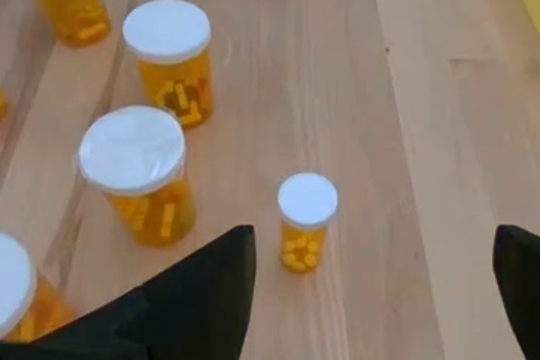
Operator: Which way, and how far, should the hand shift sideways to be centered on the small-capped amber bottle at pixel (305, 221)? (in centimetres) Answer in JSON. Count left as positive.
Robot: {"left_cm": 2.0}
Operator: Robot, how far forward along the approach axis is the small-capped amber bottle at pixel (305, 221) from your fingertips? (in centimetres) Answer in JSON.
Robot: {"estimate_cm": 8.7}
